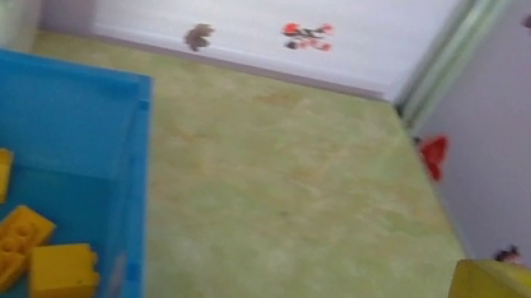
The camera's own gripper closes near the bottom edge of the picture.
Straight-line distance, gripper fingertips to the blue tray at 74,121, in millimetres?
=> 317
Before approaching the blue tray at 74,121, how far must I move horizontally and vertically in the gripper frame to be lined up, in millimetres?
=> left: 95 / down: 111
